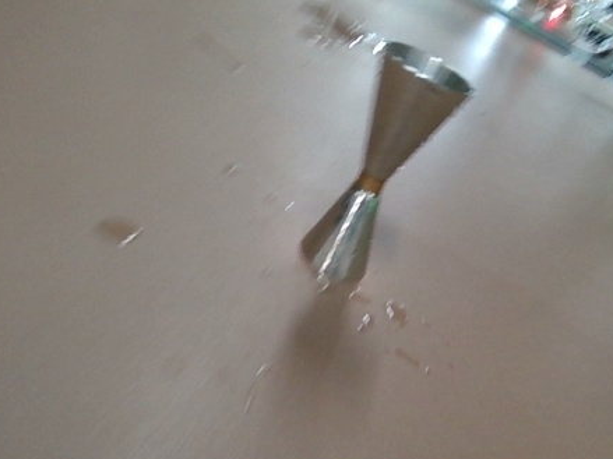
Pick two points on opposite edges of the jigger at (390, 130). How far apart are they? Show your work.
Actual size ≈ 12.6 cm
Endpoints: (311, 265), (434, 57)
Size in the image = √((434 − 311)² + (265 − 57)²) = 242 px
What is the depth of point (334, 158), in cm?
41.8
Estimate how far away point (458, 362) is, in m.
0.299
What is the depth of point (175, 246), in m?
0.268
